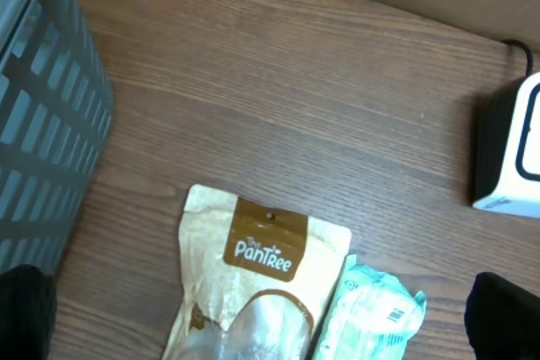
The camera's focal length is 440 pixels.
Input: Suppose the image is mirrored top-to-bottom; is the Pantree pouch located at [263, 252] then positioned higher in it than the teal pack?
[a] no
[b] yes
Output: a
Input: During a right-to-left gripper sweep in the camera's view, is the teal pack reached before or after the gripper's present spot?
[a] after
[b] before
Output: b
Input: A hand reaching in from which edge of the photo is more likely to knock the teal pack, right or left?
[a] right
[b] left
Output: a
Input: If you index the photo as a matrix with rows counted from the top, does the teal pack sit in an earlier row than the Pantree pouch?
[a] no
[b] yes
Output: a
